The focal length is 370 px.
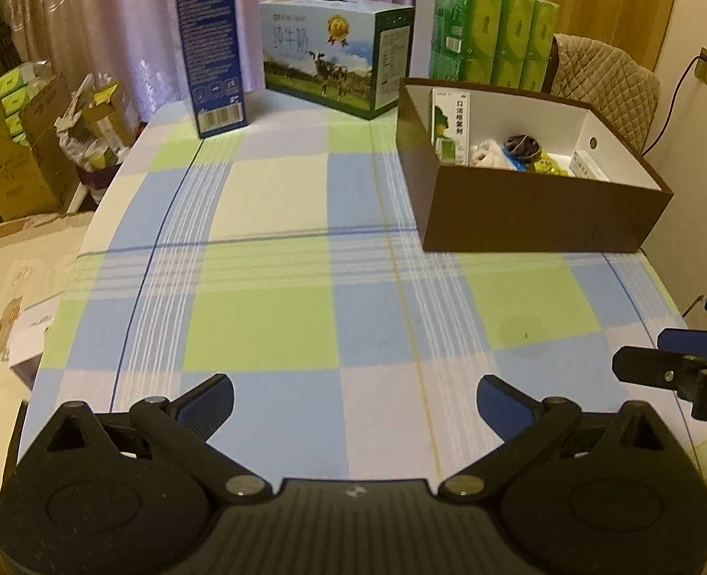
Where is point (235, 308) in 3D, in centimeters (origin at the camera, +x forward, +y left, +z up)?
(36.8, 12.0, -2.1)

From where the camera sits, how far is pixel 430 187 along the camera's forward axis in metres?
0.37

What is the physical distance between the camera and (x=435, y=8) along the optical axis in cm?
50.8

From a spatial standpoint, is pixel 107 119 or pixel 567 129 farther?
pixel 107 119

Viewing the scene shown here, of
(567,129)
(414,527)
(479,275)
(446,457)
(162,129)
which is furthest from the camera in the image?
(162,129)

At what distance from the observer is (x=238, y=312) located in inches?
14.38

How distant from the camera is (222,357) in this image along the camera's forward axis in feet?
1.09

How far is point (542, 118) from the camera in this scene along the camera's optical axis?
0.52m

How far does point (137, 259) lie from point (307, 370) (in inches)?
10.36

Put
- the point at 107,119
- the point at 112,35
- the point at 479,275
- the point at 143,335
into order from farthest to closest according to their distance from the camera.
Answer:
the point at 112,35 → the point at 107,119 → the point at 479,275 → the point at 143,335

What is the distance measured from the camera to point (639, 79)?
25.31 inches

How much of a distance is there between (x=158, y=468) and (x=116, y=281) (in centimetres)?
41.0

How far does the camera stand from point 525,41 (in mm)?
535

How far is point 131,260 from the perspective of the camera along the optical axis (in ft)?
1.33

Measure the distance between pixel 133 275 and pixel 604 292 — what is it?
57.2 centimetres

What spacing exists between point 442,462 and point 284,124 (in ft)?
1.88

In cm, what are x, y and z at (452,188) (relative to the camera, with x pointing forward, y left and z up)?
(35.0, -9.7, 9.8)

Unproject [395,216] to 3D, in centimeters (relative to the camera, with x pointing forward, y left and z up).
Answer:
(46.0, -5.2, 8.9)

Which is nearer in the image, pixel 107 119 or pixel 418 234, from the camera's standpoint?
pixel 418 234

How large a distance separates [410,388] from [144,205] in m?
0.43

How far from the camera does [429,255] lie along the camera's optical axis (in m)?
0.42

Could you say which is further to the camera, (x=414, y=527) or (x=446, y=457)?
(x=446, y=457)

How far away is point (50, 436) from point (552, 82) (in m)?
0.93
